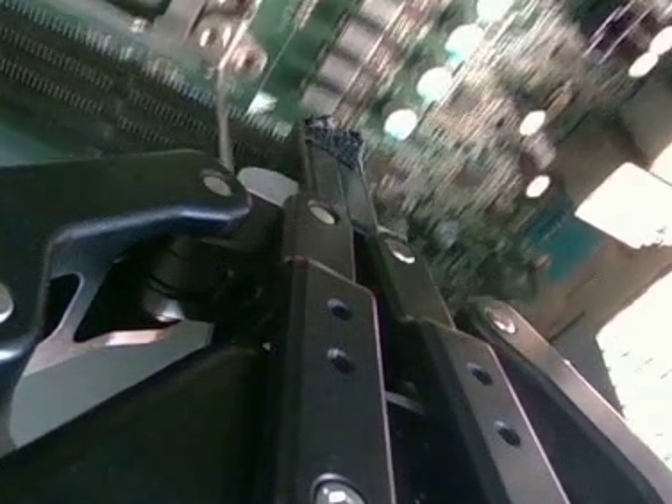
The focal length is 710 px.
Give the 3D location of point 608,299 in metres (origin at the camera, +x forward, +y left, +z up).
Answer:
(0.207, -0.076, -0.013)

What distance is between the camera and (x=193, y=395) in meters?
0.078

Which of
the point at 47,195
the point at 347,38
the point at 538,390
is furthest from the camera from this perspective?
the point at 347,38

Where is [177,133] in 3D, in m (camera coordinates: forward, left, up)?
(0.208, 0.048, 0.036)

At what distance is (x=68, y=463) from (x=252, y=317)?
44mm

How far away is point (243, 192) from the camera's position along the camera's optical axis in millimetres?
115

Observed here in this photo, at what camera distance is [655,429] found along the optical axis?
0.579ft

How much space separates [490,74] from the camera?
0.196 metres

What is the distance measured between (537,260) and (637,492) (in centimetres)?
14.1

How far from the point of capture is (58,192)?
0.295 feet

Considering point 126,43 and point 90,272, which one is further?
point 126,43

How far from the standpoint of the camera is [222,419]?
7.8cm

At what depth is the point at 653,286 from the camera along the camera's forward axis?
0.195 meters

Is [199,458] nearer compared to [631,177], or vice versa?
[199,458]

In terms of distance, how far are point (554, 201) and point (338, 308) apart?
144mm

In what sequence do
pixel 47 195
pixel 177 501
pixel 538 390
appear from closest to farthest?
1. pixel 177 501
2. pixel 47 195
3. pixel 538 390

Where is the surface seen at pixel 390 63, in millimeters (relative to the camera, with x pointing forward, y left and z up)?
(194, -15, 52)

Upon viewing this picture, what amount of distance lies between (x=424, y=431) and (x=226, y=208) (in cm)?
4.4

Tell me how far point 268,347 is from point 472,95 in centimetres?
13.2

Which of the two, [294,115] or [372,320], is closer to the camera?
[372,320]

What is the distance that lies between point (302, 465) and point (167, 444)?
0.047ft

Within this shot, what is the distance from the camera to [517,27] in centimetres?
18.8

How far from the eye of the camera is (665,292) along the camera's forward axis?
19.1 cm
